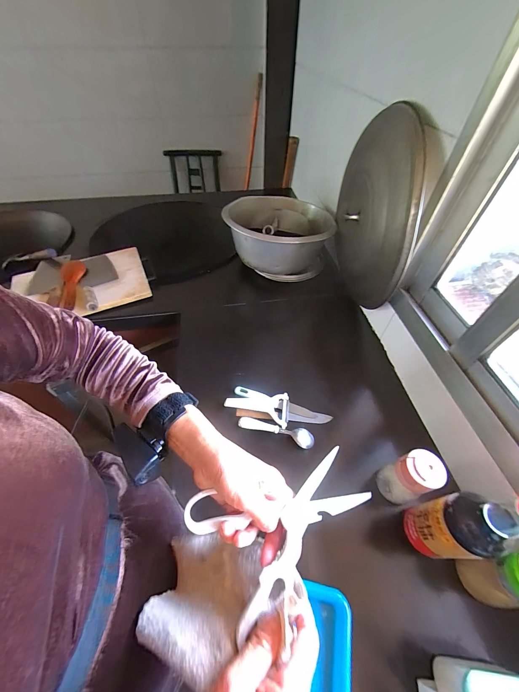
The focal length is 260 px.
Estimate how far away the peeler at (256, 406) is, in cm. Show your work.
Opposite edges: (224, 401), (287, 425)
Real span parallel to the image plane ≈ 14.1 cm
Span in the image = √((287 - 224)² + (425 - 401)²) = 67 px
Distance = focal length · real span / span in the image = 260 · 14.1 / 67 = 54.7 cm
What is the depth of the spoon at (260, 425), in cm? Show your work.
Opposite edges: (240, 417), (314, 443)
Real span parallel to the image plane ≈ 15.5 cm
Span in the image = √((314 - 240)² + (443 - 417)²) = 78 px
Distance = focal length · real span / span in the image = 260 · 15.5 / 78 = 51.7 cm
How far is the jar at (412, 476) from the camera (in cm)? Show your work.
Opposite edges: (378, 491), (443, 463)
Real span parallel to the image plane ≈ 11.2 cm
Span in the image = √((443 - 378)² + (491 - 463)²) = 71 px
Distance = focal length · real span / span in the image = 260 · 11.2 / 71 = 41.0 cm
